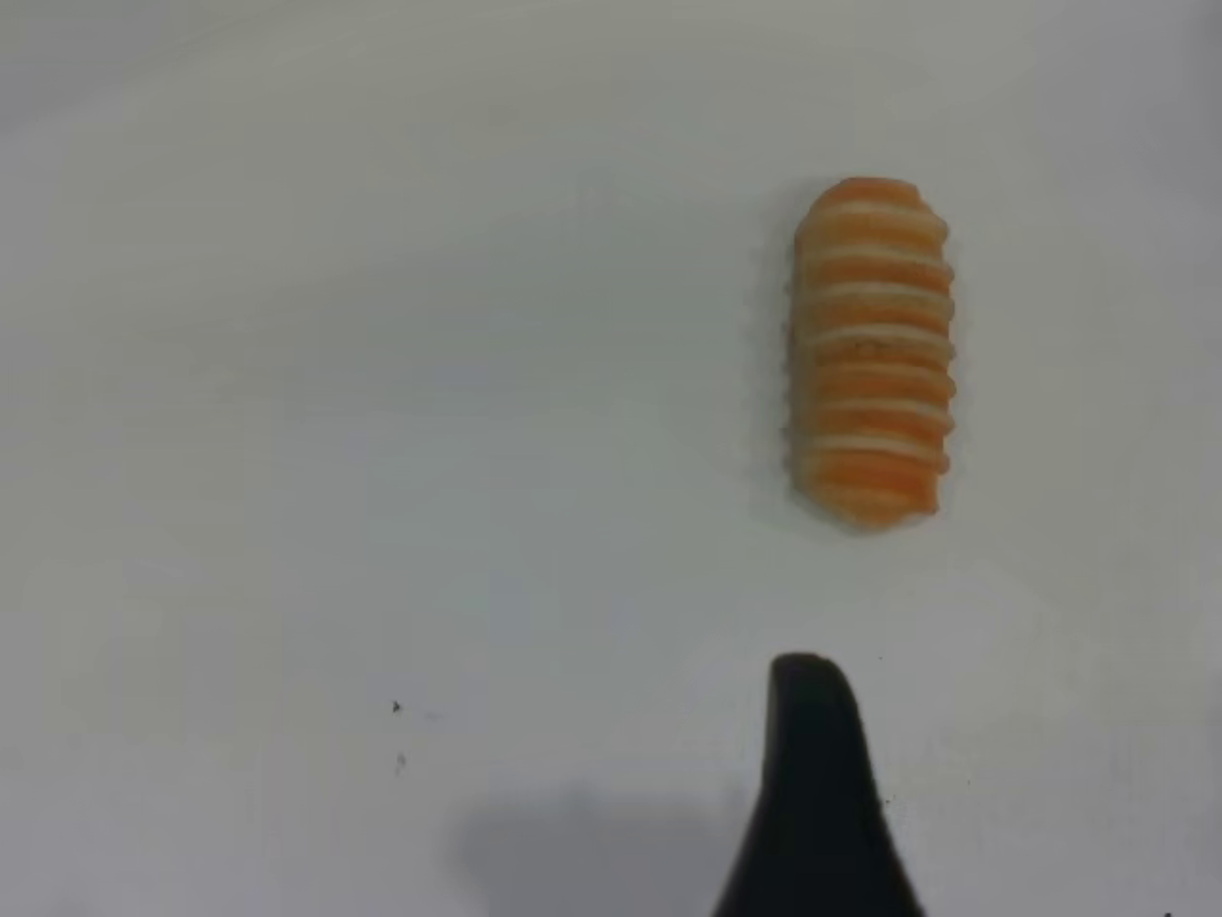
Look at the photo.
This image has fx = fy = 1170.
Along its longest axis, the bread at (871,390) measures 6 in.
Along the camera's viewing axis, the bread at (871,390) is 18 in out.
